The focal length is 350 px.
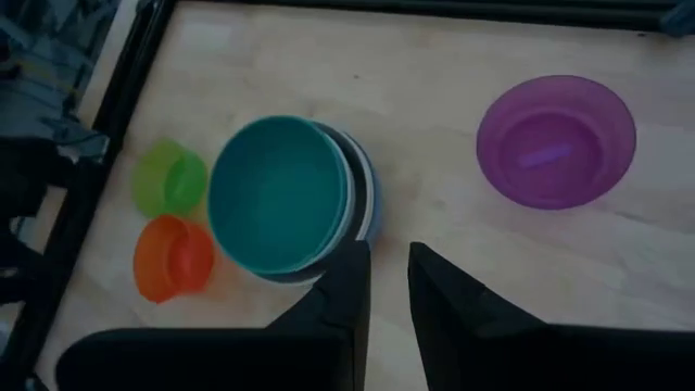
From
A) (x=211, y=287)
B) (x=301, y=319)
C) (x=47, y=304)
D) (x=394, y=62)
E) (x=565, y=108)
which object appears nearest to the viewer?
(x=301, y=319)

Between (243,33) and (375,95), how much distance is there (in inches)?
10.58

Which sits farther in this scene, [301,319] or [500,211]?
[500,211]

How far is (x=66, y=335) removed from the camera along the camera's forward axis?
60.5cm

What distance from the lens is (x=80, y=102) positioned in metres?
0.711

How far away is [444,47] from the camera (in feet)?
1.335

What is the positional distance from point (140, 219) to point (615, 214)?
2.108 ft

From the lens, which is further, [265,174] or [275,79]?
[275,79]

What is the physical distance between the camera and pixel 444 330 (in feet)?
0.219

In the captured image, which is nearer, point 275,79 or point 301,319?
point 301,319

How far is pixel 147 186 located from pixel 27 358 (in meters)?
0.404

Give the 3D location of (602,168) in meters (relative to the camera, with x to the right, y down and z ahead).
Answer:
(0.233, -0.027, 0.320)

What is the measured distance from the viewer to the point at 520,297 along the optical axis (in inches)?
12.94

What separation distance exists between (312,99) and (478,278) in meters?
0.305

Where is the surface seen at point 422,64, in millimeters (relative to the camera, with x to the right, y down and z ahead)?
(88, -159, 415)

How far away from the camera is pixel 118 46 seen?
68.5cm

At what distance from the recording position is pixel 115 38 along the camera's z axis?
0.697 m

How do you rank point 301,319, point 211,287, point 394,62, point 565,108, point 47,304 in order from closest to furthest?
point 301,319 < point 565,108 < point 394,62 < point 211,287 < point 47,304

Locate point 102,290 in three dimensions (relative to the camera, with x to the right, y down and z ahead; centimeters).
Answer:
(-41.7, 15.6, 58.6)

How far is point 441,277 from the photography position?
0.076 m

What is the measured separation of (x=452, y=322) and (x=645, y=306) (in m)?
0.330

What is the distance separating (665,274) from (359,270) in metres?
0.336

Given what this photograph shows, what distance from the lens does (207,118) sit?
55.2cm
